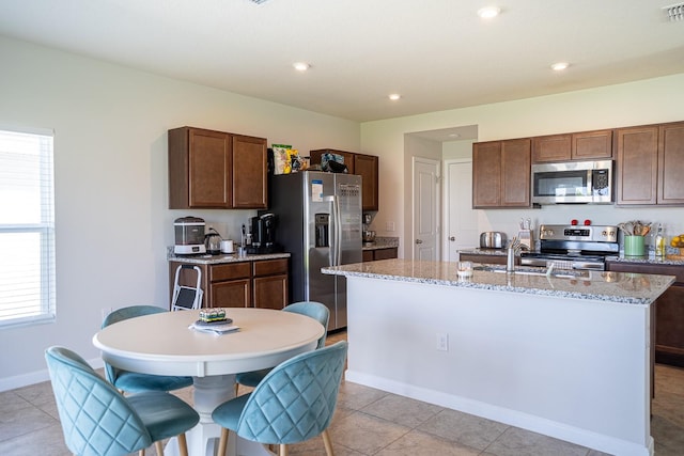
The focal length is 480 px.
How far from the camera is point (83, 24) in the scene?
10.6 feet

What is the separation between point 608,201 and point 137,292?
445 centimetres

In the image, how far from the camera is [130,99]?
423 centimetres

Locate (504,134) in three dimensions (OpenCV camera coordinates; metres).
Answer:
(1.85, -1.07, 5.50)

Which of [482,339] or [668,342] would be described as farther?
[668,342]

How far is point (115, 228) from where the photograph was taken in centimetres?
415

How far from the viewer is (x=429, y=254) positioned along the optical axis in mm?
7082

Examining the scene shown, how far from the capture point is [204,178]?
440 centimetres

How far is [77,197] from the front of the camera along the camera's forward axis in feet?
12.8

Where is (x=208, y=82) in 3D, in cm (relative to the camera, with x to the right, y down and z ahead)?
(-128, -140, 467)

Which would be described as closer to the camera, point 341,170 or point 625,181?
point 625,181

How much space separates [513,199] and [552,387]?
108 inches

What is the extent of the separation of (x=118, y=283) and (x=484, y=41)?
3.57 m

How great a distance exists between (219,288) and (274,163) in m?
1.57

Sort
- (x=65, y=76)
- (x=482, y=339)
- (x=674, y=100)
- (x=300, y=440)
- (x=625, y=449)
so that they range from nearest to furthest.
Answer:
(x=300, y=440), (x=625, y=449), (x=482, y=339), (x=65, y=76), (x=674, y=100)

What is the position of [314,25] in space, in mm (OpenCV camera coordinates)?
(-185, -1375, 3277)

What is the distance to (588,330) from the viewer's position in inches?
104

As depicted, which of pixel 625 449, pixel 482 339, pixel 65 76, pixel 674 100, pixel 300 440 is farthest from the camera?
pixel 674 100

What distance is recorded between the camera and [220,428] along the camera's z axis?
227 cm

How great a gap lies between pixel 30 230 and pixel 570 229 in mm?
4956

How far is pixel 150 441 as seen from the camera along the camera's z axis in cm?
177

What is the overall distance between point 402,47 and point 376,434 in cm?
275
